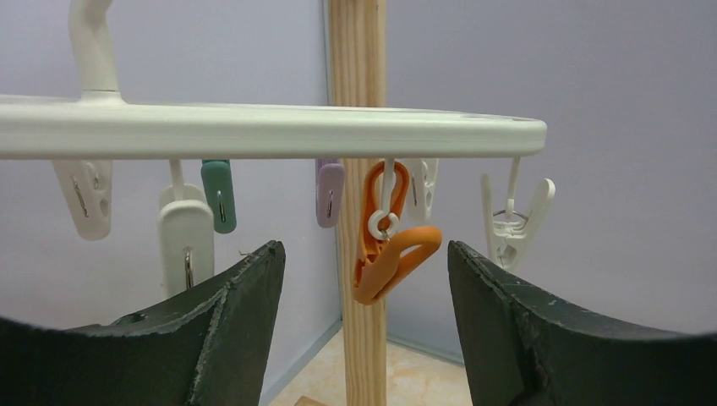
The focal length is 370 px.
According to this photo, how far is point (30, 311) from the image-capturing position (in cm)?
33.3

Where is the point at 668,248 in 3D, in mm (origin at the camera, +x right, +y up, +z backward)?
(429, -64, -510)

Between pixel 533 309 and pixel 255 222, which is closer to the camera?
pixel 533 309

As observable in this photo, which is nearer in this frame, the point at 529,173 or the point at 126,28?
the point at 126,28

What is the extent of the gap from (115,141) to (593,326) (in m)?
0.117

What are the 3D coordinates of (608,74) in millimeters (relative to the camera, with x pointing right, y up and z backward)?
(331, 175, -491)

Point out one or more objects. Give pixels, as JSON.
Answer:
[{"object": "hanger", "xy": [254, 128]}]

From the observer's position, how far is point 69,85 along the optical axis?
0.335 m

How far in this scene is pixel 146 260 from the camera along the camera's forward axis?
0.422 meters

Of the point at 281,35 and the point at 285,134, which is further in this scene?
the point at 281,35

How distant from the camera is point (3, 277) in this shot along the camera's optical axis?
1.032ft

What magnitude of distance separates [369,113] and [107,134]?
0.239 ft

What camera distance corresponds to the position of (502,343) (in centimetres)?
9.0

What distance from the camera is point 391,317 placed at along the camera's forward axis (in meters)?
0.779

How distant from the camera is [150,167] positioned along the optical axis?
0.412 metres

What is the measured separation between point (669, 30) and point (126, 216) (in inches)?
26.88

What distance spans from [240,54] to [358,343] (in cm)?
40.3

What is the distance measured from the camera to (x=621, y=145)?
50.4cm
